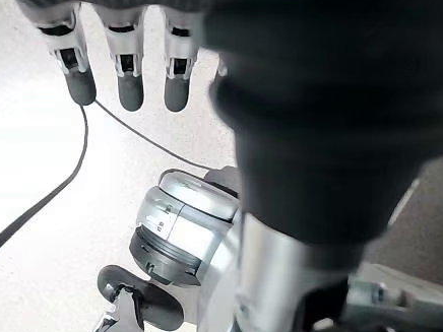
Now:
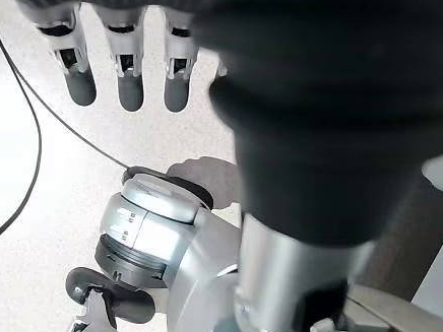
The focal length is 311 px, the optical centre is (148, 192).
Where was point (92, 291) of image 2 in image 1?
[123, 290]
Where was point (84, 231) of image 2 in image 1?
[119, 230]
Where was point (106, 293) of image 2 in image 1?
[136, 294]
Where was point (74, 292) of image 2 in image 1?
[105, 289]
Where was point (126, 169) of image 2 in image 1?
[165, 169]
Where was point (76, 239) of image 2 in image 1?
[110, 236]
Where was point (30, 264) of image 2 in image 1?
[65, 257]
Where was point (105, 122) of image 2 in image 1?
[147, 123]
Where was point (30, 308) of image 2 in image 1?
[61, 301]
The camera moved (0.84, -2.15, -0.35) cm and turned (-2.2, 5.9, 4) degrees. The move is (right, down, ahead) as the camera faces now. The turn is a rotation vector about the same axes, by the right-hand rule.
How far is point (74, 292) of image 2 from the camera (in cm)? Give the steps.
In image 1: (105, 289)
Lens distortion: small
Without the rotation = (105, 289) rotated by (2.2, -5.9, -4) degrees = (79, 282)
Parallax in y = 282 - 292 = -10 px
Pixels from centre = 282 - 192 = 90 px
Depth = (focal length * move down - pixels from centre * move ahead) / parallax = (311 * (-2.15) - 90 * (-0.35)) / (-10) = (-668.65 - (-31.5)) / (-10) = -637.15 / (-10) = 63.7 cm
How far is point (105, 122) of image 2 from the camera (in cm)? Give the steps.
In image 1: (147, 123)
Lens distortion: small
Without the rotation = (147, 123) rotated by (2.2, -5.9, -4) degrees = (109, 111)
Parallax in y = 111 - 122 = -11 px
Pixels from centre = 111 - 192 = -81 px
Depth = (focal length * move down - pixels from centre * move ahead) / parallax = (311 * (-2.15) - (-81) * (-0.35)) / (-11) = (-668.65 - 28.35) / (-11) = -697 / (-11) = 63.4 cm
